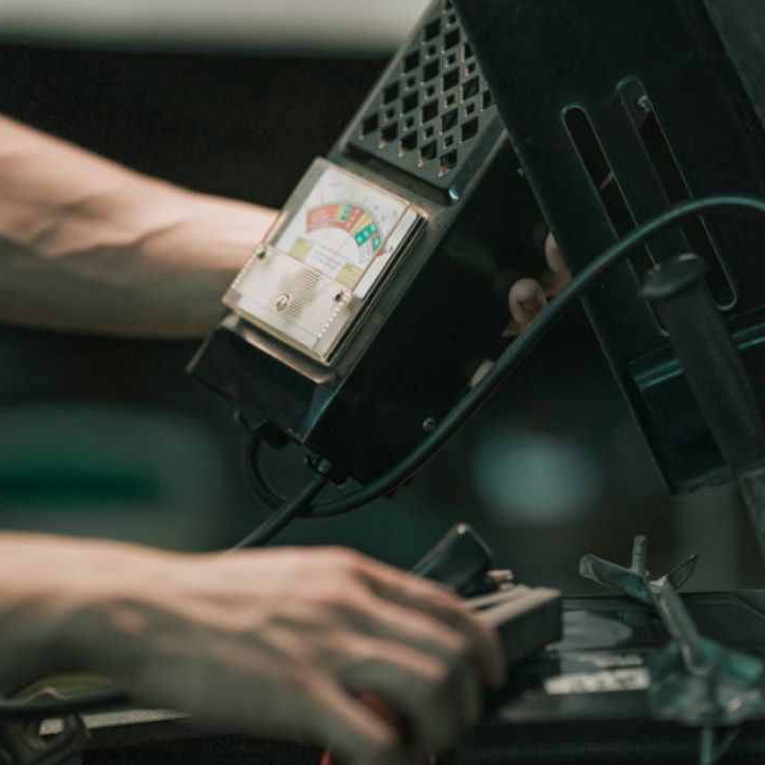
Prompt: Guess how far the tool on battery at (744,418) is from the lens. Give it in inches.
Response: Around 29in

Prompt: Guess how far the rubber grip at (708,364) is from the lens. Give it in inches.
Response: Around 28in

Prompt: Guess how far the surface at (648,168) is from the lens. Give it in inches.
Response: Around 31in

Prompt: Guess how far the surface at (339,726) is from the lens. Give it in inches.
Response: Around 24in

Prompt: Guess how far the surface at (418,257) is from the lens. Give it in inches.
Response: Around 35in

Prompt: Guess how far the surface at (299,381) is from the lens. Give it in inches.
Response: Around 36in

